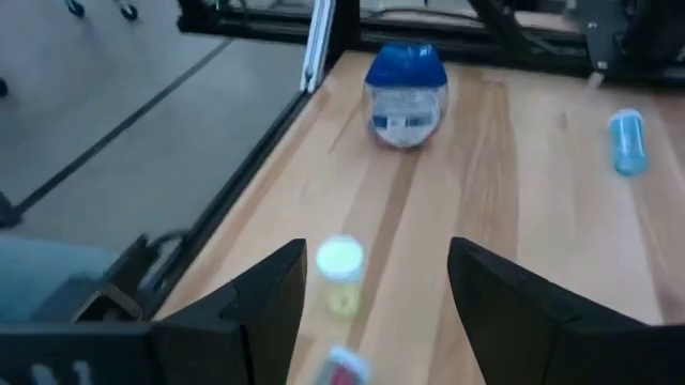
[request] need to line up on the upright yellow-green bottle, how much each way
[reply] 1.4 cm left, 4.8 cm down
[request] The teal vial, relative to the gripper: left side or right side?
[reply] Right
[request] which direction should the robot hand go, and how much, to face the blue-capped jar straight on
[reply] 3.6 cm right, 3.4 cm up
